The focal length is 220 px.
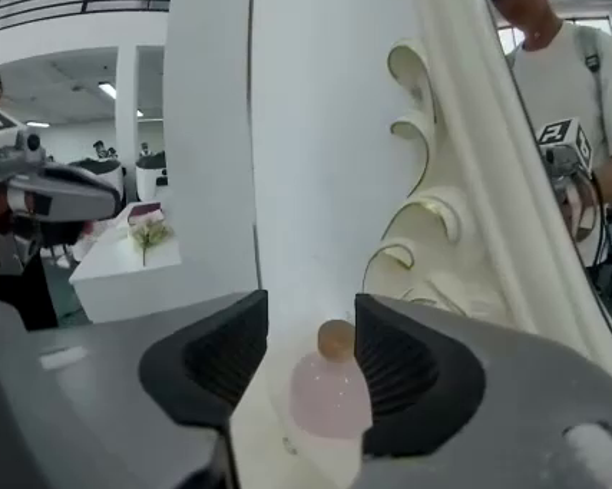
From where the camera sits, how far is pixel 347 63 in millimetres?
213

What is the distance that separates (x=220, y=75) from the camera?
1.517ft

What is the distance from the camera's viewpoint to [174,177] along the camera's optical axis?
0.518 metres

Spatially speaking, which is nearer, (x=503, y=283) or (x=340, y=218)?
(x=503, y=283)

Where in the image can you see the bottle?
(328, 390)

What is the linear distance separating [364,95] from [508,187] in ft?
0.633

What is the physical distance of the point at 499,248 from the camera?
0.364 feet

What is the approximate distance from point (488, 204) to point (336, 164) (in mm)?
217

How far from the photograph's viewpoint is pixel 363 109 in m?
0.220

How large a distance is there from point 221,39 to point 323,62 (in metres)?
0.436

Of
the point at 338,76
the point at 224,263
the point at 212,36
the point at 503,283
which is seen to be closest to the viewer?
the point at 503,283

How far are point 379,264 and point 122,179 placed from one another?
7.588 ft

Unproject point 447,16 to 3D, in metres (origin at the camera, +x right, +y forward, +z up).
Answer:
(0.098, 0.077, 0.146)

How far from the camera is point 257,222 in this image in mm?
701

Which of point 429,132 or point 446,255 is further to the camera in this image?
point 446,255

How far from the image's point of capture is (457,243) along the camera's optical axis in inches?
5.58

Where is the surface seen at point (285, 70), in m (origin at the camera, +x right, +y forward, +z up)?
(-0.043, 0.339, 0.339)

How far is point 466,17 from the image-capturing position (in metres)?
0.069
